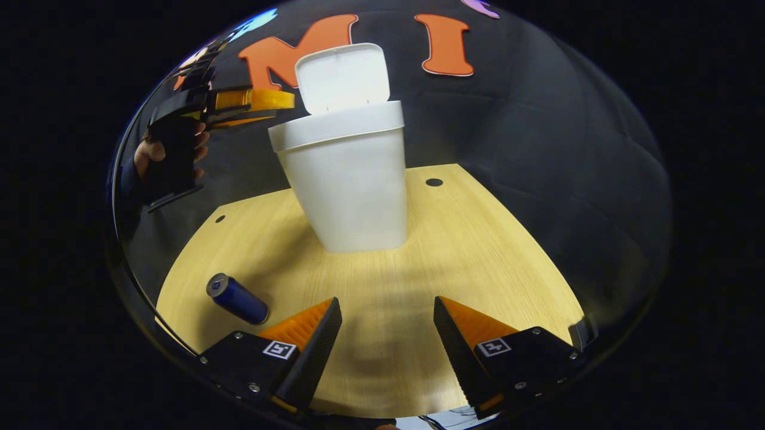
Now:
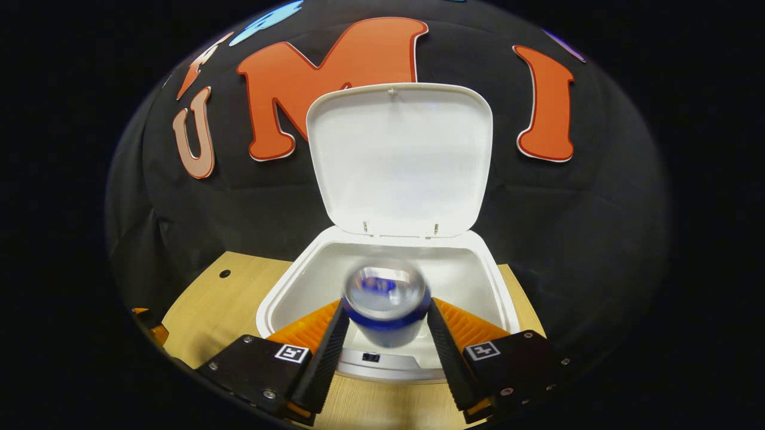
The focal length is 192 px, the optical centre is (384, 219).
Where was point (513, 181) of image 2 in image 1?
[431, 92]
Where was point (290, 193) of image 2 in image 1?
hidden
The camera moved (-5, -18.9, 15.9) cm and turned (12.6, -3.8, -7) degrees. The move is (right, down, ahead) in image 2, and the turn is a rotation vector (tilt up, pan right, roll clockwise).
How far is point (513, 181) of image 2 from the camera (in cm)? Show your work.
Same point in image 1: (431, 92)
Lens distortion: too large to triangulate
Depth ≈ 29.9 cm
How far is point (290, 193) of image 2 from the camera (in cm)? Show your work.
Same point in image 1: hidden, so can't triangulate
Depth ≈ 34.8 cm
